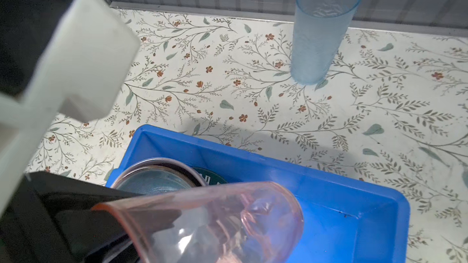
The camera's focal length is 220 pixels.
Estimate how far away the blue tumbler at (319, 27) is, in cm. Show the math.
True size: about 8.0 cm
Endpoints: (294, 16), (343, 38)
Size in pixels = sqrt((343 - 294)^2 + (38 - 16)^2) = 54 px
Depth = focal length * true size / size in pixels = 220 * 8.0 / 54 = 32.6 cm
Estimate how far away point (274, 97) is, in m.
0.427
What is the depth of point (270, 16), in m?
0.508
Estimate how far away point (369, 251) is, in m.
0.269
